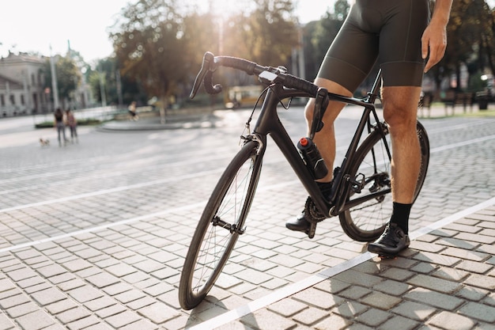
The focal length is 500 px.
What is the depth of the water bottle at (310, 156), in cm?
295.9
